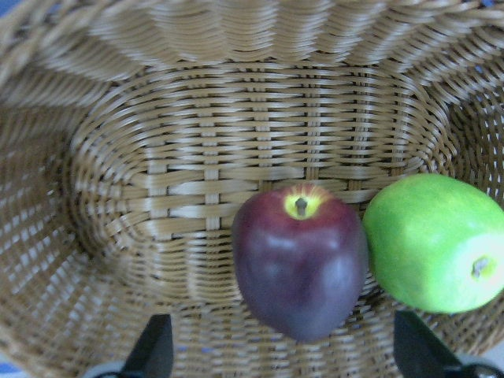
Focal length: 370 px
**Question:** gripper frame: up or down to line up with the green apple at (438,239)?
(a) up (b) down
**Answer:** a

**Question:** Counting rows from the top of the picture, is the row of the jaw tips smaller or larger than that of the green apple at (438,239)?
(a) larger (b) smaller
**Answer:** a

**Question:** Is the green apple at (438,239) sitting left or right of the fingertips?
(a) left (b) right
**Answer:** b

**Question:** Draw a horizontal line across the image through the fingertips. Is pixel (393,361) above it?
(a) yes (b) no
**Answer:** b

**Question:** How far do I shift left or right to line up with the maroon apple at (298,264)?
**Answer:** 1.0 cm to the right

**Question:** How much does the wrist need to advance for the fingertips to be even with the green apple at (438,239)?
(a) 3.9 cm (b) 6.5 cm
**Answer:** a

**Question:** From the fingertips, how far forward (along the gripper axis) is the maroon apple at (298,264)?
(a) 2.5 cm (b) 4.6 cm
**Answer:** a

